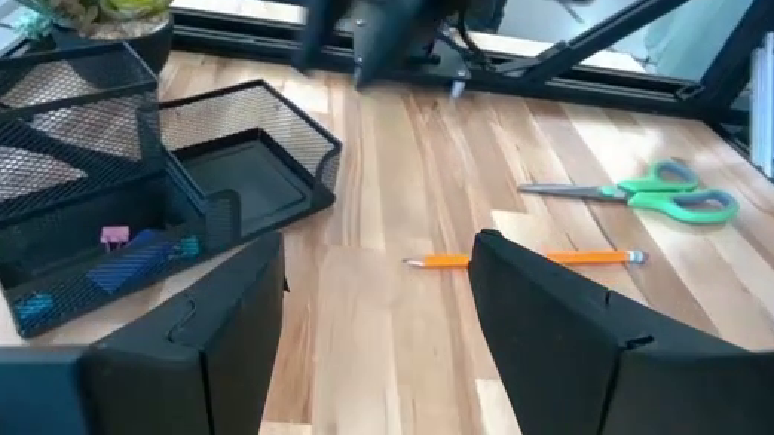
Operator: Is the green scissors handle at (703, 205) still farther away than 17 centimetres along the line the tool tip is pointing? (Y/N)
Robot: Y
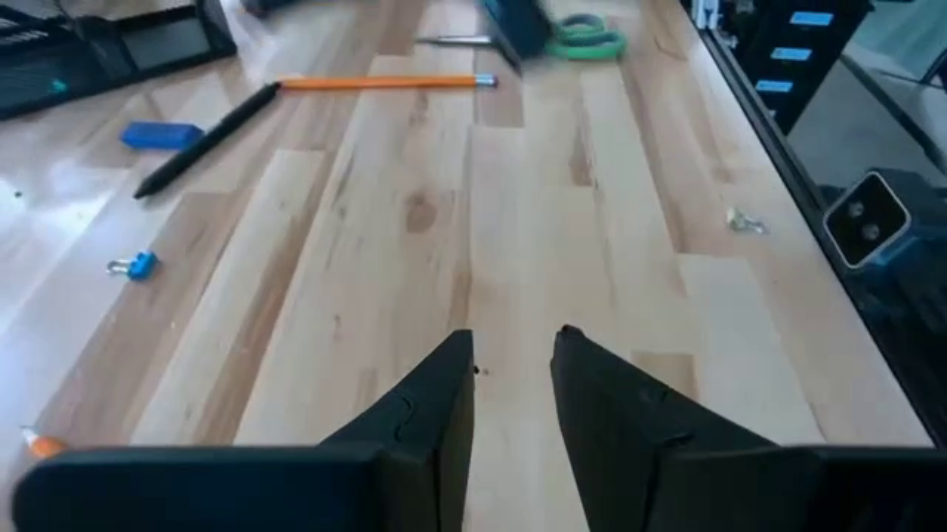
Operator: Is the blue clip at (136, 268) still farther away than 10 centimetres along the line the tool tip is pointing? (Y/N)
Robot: Y
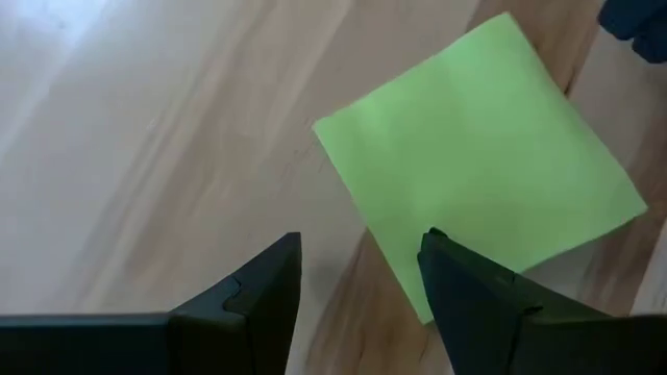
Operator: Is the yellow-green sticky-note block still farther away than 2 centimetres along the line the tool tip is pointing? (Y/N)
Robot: N
